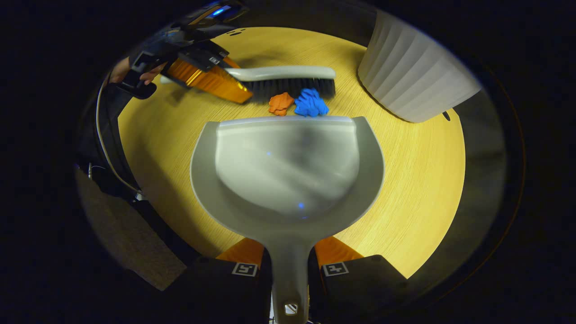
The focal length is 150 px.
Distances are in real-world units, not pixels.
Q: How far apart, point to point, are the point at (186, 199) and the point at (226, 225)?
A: 0.130 m
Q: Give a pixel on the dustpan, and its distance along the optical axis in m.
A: (288, 166), 0.175 m
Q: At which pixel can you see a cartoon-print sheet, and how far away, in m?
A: I don't see any cartoon-print sheet in this image.
